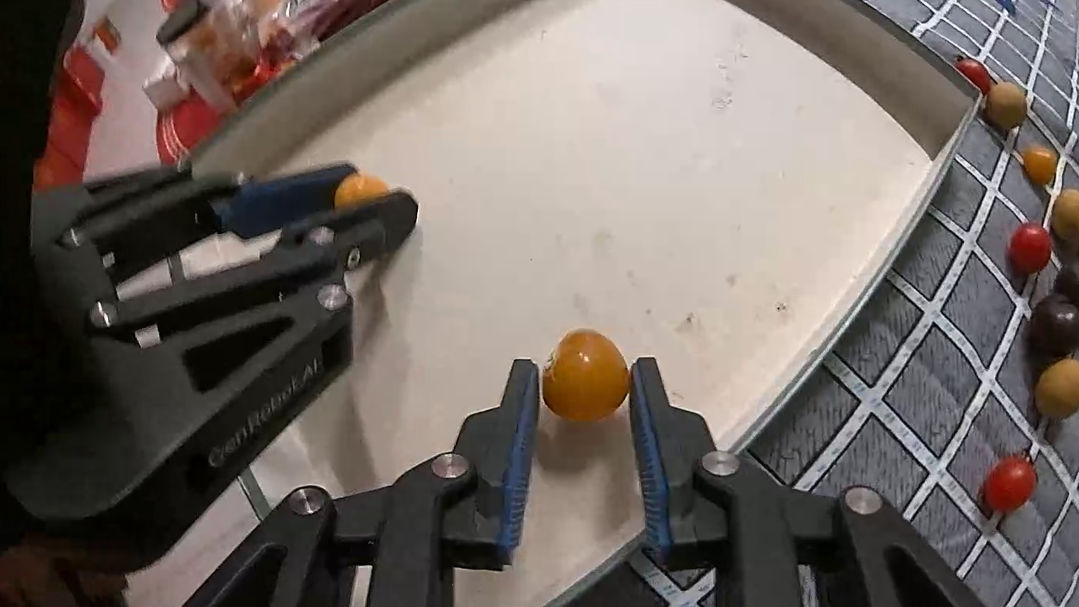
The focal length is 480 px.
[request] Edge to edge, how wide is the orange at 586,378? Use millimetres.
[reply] I'd say 21 millimetres.
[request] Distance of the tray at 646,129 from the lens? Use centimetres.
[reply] I'd say 17.6 centimetres.
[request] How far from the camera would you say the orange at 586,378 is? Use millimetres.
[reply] The camera is 110 millimetres from the orange at 586,378.
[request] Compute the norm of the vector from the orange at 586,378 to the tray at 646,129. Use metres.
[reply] About 0.104 metres.
